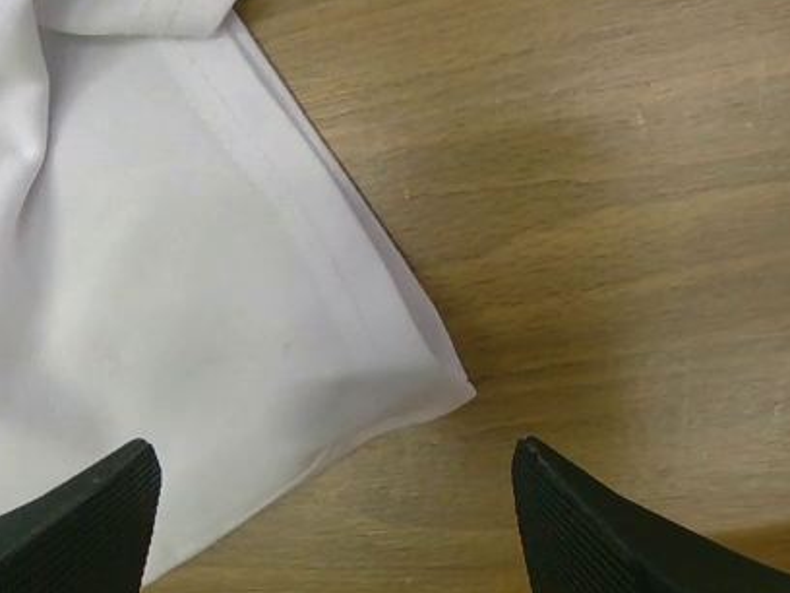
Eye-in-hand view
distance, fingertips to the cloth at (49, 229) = 0.11m
